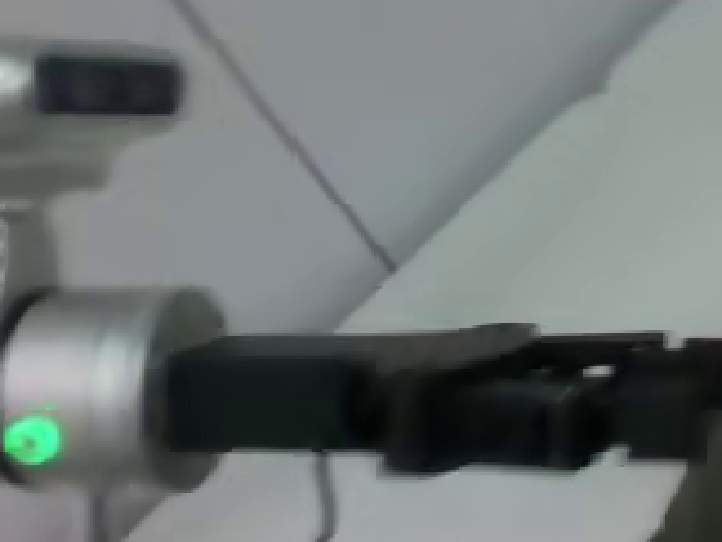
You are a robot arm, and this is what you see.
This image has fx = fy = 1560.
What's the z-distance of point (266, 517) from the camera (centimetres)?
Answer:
Depth: 78.0 cm.
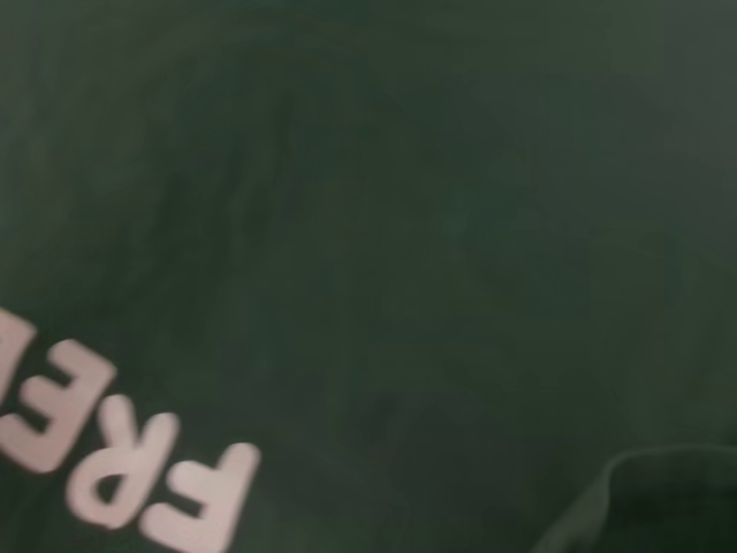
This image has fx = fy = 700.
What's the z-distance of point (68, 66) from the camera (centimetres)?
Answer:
Depth: 40.5 cm.
